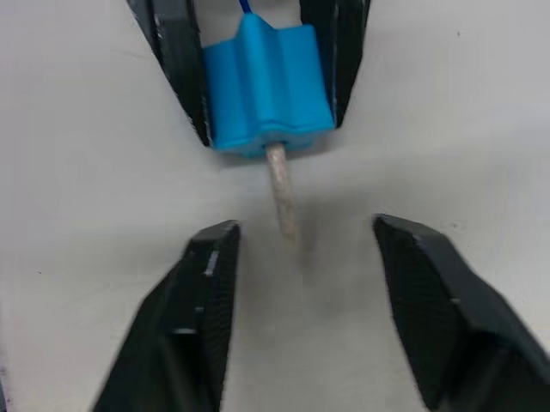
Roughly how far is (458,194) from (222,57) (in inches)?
3.33

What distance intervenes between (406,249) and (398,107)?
2.03 inches

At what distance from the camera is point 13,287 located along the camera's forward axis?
0.10 m

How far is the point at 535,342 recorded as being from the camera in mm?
60

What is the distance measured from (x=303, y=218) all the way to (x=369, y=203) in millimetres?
21

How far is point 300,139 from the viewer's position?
96mm

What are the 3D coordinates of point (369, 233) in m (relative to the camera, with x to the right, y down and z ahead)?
(0.029, 0.009, 0.105)

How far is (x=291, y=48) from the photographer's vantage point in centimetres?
9.1

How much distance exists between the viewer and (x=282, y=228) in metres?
0.10

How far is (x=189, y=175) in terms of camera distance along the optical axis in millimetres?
106

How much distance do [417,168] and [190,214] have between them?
74mm

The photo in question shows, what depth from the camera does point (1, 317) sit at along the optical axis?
0.10m

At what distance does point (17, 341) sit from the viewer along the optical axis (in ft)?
0.33

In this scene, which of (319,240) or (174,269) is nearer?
(174,269)

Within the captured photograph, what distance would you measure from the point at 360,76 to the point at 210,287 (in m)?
0.08

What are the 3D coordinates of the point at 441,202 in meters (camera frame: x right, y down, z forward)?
(0.053, 0.000, 0.108)

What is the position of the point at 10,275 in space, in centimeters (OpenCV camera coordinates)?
(-8.1, 2.2, 10.1)

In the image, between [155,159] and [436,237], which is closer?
[436,237]

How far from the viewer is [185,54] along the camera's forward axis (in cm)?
8.2

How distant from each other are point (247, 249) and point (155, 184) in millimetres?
36
